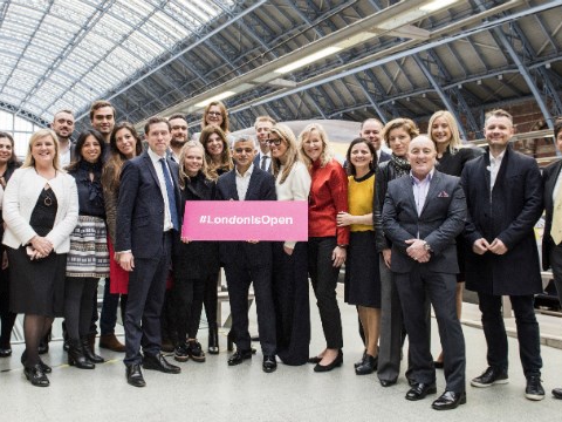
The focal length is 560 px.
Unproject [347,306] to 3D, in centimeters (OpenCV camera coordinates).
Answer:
(90, 130, 766)

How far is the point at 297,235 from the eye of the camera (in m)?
3.98

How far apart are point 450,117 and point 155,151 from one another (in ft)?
6.97

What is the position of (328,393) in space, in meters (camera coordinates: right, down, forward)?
(0.30, 1.16, 3.57)

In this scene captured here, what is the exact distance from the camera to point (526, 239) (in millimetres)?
3585

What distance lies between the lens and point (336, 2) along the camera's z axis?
15593 mm

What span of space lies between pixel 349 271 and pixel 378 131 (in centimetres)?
112

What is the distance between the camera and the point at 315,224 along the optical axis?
4.11m

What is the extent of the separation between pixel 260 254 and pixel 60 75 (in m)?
33.0

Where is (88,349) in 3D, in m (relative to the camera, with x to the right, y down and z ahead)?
(-1.48, 1.07, 4.24)

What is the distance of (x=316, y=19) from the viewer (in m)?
16.3

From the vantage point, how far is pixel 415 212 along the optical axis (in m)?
3.54

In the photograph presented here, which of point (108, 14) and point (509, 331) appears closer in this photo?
point (509, 331)

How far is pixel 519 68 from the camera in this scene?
14531 mm

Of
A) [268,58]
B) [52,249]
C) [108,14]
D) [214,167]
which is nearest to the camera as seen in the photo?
[52,249]

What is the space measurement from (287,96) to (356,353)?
18.1m

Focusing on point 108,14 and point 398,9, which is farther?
point 108,14

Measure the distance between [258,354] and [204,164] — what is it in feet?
5.22

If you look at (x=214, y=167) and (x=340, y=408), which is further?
(x=214, y=167)

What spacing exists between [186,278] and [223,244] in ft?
1.24

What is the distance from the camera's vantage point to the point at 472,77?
16.0m

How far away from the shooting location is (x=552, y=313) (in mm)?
8520

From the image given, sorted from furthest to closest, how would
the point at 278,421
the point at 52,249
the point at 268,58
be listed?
the point at 268,58 → the point at 52,249 → the point at 278,421
